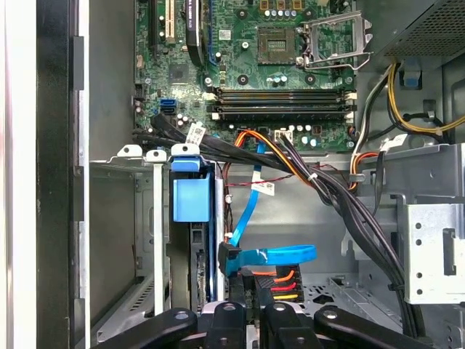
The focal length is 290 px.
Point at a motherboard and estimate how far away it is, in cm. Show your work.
Position in the image: (221, 63)
Edges: (135, 76), (354, 76)
Apparent span = 354 - 135 = 219 px
Actual span ≈ 24.3 cm
Distance = focal length × actual span / apparent span = 290 × 24.3 / 219 = 32.2 cm
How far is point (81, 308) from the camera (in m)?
0.17
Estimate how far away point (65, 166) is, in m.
0.16
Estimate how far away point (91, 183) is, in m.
0.22
